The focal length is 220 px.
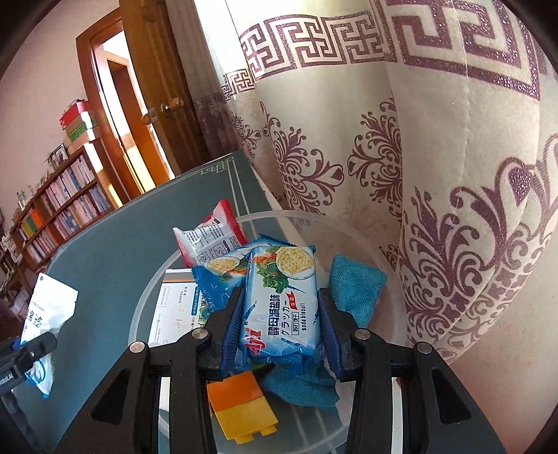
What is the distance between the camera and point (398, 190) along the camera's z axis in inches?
7.15

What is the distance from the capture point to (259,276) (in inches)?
4.81

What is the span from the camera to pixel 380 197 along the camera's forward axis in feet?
0.676

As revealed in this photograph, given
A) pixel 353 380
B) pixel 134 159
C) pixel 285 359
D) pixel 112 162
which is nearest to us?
pixel 353 380

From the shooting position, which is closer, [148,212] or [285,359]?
[285,359]

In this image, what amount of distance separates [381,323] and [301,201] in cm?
13.7

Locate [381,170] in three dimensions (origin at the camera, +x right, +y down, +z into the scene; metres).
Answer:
(0.100, -0.065, 0.186)

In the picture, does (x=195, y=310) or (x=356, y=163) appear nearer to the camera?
(x=195, y=310)

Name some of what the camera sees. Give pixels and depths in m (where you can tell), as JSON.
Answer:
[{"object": "clear round plastic tub", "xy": [139, 307]}, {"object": "blue soda-biscuit packet", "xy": [280, 297], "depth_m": 0.111}, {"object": "patterned curtain", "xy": [418, 174], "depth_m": 0.069}]

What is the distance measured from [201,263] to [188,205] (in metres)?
0.210

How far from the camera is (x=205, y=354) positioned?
0.070m

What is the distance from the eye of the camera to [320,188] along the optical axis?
0.185m

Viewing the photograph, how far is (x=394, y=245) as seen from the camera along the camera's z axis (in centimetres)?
22.5

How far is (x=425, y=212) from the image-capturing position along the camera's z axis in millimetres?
74

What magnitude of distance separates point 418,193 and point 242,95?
0.393m

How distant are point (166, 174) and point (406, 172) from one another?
2787mm

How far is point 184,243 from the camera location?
198 millimetres

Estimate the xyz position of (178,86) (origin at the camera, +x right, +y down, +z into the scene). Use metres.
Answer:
(-0.455, -0.682, 0.721)
